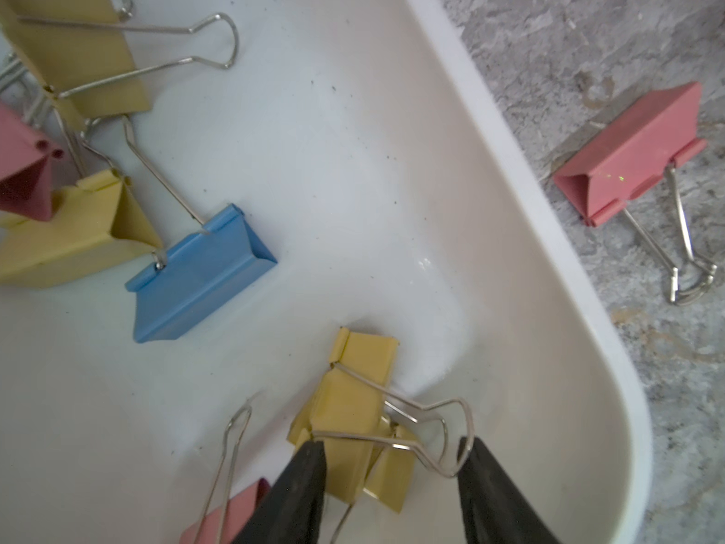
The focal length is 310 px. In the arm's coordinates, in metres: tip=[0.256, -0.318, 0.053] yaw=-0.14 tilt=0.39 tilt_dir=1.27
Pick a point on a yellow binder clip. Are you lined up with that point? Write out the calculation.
Yellow binder clip: pixel (363, 375)
Going straight down, the gripper lands at: (386, 399)
Gap right in the image ~ -0.008 m
Gap up in the image ~ 0.017 m
Image right, in the arm's axes = (cos(yaw), sin(yaw)) = (cos(-0.14), sin(-0.14)) = (0.990, -0.140)
Image up, in the arm's axes = (-sin(yaw), cos(yaw)) = (0.140, 0.990)
Move = gap right * image right + gap up * image up = -0.008 * (0.990, -0.140) + 0.017 * (0.140, 0.990) = (-0.006, 0.018) m
Target = tip + move = (0.256, -0.318) + (-0.006, 0.018) = (0.250, -0.300) m
Length of the move = sqrt((-0.006)**2 + 0.018**2) = 0.019 m
Lined up (within 0.02 m)? 0.019 < 0.02, so yes
